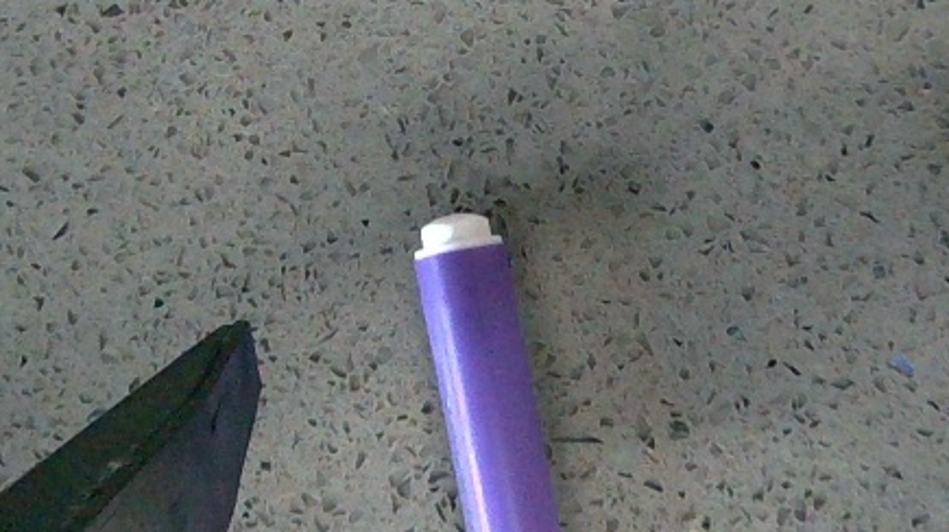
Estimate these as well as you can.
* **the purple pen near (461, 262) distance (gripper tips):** 4 cm
